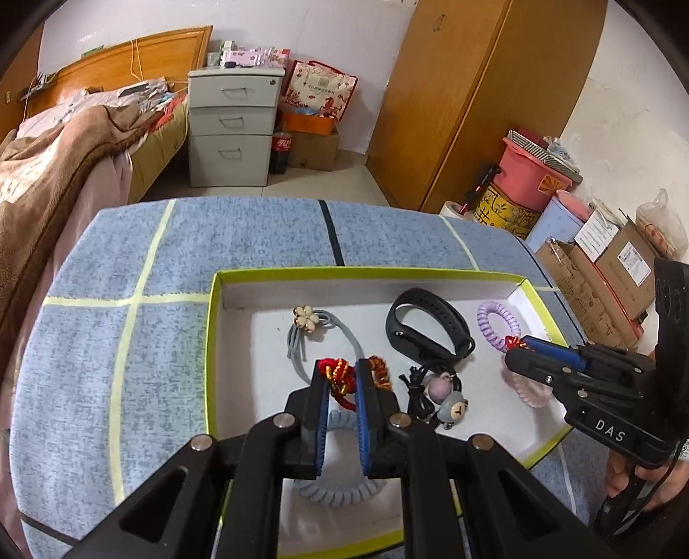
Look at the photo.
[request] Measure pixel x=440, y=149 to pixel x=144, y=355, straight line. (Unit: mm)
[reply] 1061 mm
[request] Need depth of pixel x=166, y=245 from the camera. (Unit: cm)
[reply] 18.6 cm
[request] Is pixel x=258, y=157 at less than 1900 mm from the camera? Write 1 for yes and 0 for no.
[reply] 1
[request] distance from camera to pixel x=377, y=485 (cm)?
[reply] 10.7 cm
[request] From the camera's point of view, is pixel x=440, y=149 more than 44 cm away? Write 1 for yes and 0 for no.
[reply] 1
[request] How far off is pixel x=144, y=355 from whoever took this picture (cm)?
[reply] 12.4 cm
